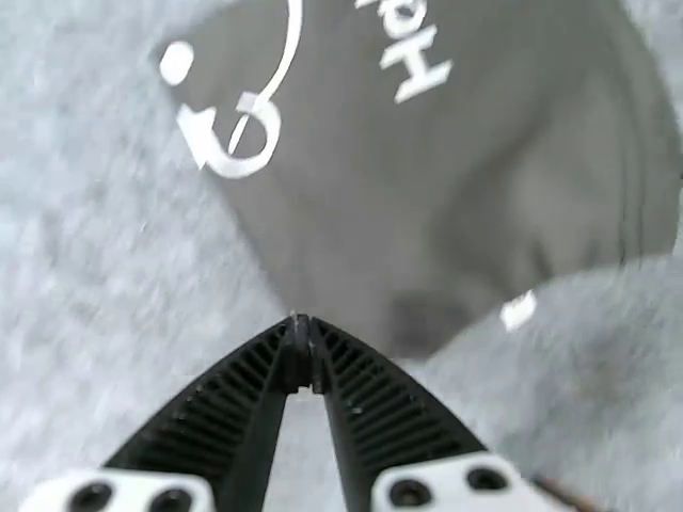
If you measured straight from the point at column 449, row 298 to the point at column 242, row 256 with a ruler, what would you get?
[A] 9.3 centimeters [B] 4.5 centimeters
[A]
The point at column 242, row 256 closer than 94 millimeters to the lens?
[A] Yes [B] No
[B]
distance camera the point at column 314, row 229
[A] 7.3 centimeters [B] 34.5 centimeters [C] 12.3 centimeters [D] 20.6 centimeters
[D]
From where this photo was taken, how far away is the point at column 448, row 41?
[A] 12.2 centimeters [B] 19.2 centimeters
[B]
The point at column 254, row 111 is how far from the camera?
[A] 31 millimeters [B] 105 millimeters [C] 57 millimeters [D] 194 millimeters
[D]
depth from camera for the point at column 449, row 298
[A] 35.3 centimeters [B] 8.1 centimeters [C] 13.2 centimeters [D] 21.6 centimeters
[D]
